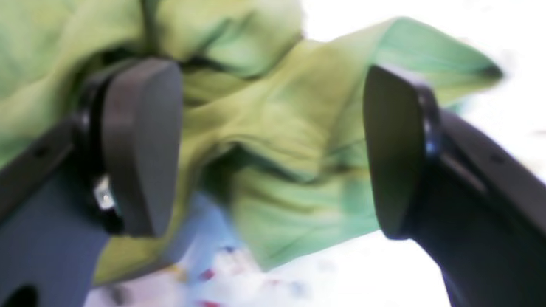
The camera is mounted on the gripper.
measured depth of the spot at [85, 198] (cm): 8.5
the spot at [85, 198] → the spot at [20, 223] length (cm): 2.0
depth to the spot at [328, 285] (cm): 22.6
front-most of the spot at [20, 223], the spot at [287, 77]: spot at [20, 223]
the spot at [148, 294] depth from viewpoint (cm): 24.4
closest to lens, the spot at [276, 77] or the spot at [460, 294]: spot at [460, 294]
